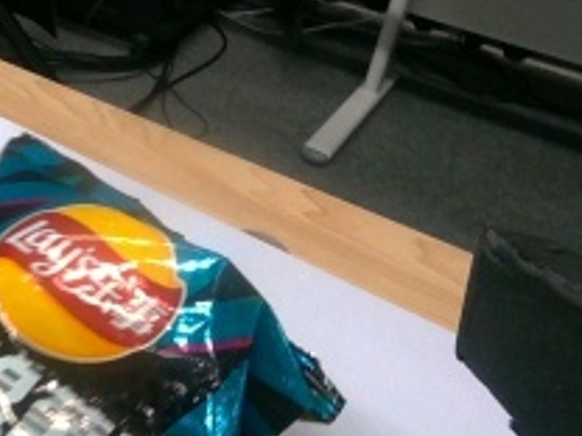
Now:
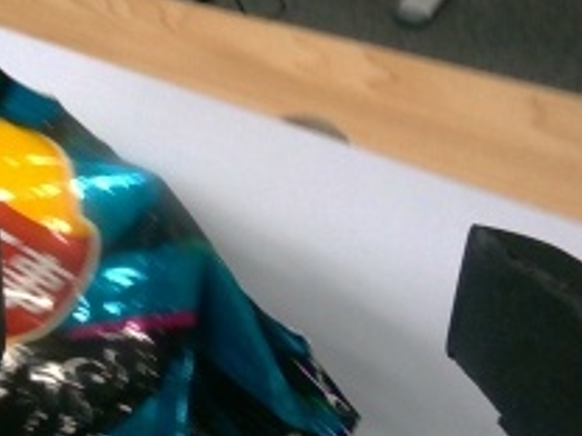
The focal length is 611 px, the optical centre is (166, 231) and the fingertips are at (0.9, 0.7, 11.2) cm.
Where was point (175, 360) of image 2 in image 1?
[235, 369]
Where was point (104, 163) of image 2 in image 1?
[189, 246]
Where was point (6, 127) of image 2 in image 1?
[123, 214]
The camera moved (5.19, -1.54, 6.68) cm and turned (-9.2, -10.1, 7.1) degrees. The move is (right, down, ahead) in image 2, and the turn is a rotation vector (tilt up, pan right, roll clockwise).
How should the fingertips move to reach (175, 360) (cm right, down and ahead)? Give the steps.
In image 1: (235, 369)
Lens distortion: small
With the camera's turn undone = (235, 369) rotated by (9.2, 10.1, -7.1) degrees = (356, 256)
Disparity in x = 356 - 175 = 181 px
Pixels from centre = 356 - 166 = 190 px
Depth = (focal length * move right - pixels from centre * move ahead) / disparity = (611 * 5.19 - 190 * 6.68) / 181 = (3171.09 - 1269.2) / 181 = 1901.89 / 181 = 10.5 cm
Right of the camera = (x - centre x) * depth / focal length = (175 - 166) * 10.5 / 611 = 0.2 cm
Down from the camera = (y - centre y) * depth / focal length = (360 - 231) * 10.5 / 611 = 2.2 cm
Offset = (right, down, depth) - fingertips = (0.2, 2.2, 10.5) - (0.9, 0.7, 11.2) = (-0.7, 1.5, -0.7) cm
Between the fingers? maybe
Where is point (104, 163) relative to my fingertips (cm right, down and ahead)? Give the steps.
In image 1: (189, 246)
Lens distortion: small
With the camera's turn undone = (189, 246) rotated by (9.2, 10.1, -7.1) degrees = (295, 137)
Disparity in x = 295 - 104 = 191 px
Pixels from centre = 295 - 166 = 129 px
Depth = (focal length * move right - pixels from centre * move ahead) / disparity = (611 * 5.19 - 129 * 6.68) / 191 = (3171.09 - 861.72) / 191 = 2309.37 / 191 = 12.1 cm
Right of the camera = (x - centre x) * depth / focal length = (104 - 166) * 12.1 / 611 = -1.2 cm
Down from the camera = (y - centre y) * depth / focal length = (163 - 231) * 12.1 / 611 = -1.3 cm
Offset = (right, down, depth) - fingertips = (-1.2, -1.3, 12.1) - (0.9, 0.7, 11.2) = (-2.1, -2.0, 0.9) cm
Between the fingers? maybe
